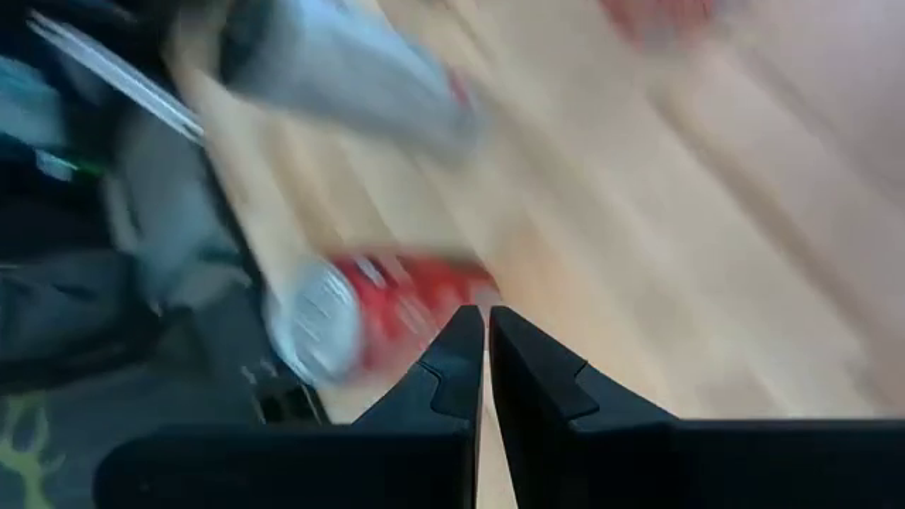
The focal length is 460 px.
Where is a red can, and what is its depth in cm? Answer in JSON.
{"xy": [365, 310], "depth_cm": 19.1}
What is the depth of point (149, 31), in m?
0.493
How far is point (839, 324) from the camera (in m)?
0.196
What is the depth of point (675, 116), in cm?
23.2
